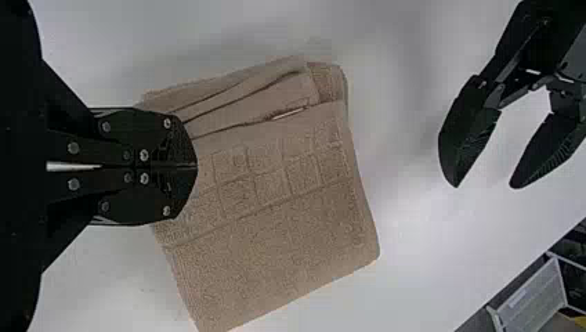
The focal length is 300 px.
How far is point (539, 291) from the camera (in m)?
1.723
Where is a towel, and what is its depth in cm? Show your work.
Location: (271, 233)
Edge pixels: (229, 75), (287, 303)
Apparent span = sqrt((287 - 229)**2 + (303 - 75)**2) = 235 px
Actual span ~ 20.4 cm
Depth = focal length * actual span / apparent span = 300 * 20.4 / 235 = 26.0 cm
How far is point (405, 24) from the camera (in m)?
0.315
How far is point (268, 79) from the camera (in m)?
0.248
